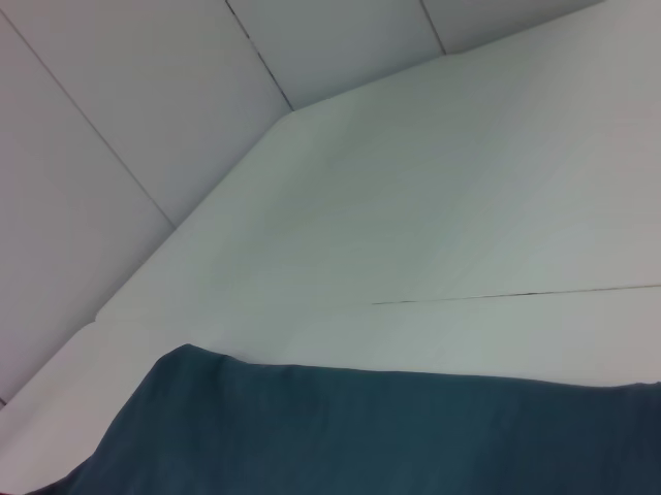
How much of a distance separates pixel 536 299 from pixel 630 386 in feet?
0.37

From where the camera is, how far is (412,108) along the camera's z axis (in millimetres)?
923

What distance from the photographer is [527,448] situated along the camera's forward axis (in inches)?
14.41

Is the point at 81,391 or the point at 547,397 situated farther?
the point at 81,391

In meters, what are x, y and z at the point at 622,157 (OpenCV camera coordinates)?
(0.248, -0.081, 0.549)

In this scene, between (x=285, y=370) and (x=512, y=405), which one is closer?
(x=512, y=405)

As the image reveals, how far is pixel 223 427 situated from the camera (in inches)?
21.48

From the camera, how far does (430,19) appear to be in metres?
1.00

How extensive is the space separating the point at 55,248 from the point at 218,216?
24.9cm

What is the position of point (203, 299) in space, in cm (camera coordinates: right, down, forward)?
(-16.8, 6.3, 79.6)

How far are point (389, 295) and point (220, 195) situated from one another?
61.2 centimetres

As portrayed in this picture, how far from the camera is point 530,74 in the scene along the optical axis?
0.79m

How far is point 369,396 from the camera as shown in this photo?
18.79 inches

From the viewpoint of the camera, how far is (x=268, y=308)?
2.234ft

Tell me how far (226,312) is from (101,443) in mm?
192

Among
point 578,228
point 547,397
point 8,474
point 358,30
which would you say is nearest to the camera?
point 547,397

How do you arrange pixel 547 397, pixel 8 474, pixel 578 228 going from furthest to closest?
pixel 8 474 → pixel 578 228 → pixel 547 397

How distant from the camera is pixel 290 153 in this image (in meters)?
1.07

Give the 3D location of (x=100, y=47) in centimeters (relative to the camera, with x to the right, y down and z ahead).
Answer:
(-37.8, -32.5, 101.3)

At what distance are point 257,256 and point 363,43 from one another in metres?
0.49

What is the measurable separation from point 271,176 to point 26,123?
369 millimetres

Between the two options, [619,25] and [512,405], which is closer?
[512,405]

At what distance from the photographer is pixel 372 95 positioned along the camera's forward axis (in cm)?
107.5
